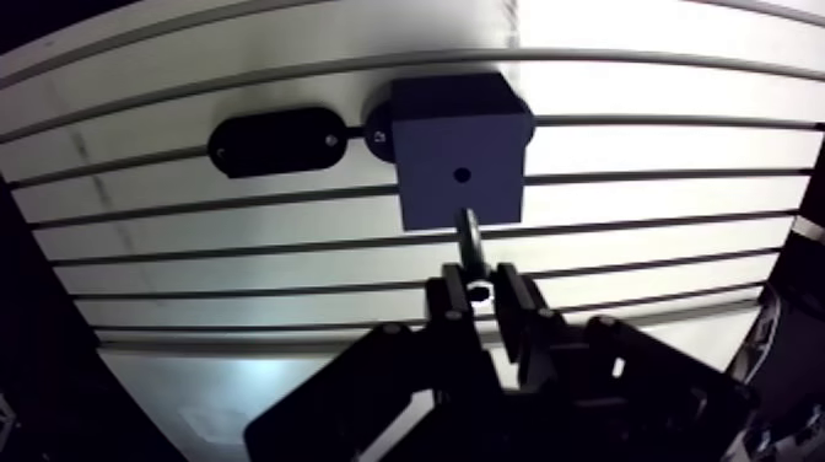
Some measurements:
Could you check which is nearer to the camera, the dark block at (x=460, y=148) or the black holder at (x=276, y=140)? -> the dark block
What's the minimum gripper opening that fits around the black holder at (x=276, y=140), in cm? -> about 4.4cm
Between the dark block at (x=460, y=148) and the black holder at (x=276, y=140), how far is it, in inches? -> about 5.2in
